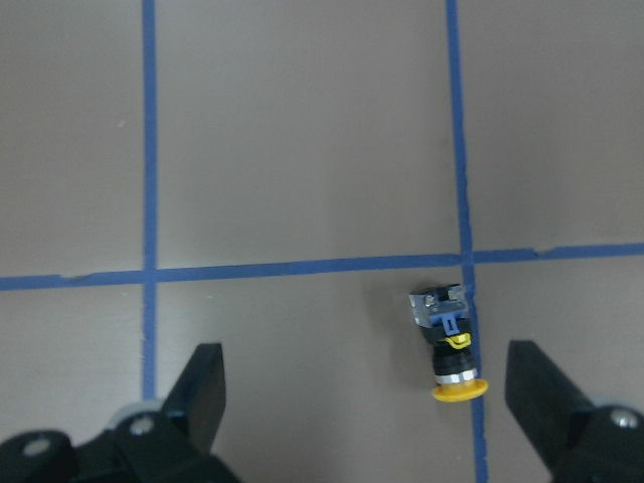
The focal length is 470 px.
[request] What's the camera depth reading for the spot at (422, 36) in centimeters? Number only.
[reply] 38.1
[request] What is the direct line distance between the spot at (415, 273) and the spot at (230, 395) in centimeters? Number only.
[reply] 16.1
[request] I need the actual distance from the spot at (211, 42) to the spot at (422, 36), not the on-screen one. (Unit: centimeters) Number only.
[reply] 16.8
[request] Figure out whether the spot at (230, 395) or the spot at (504, 27) is nearer the camera.
[reply] spot at (230, 395)
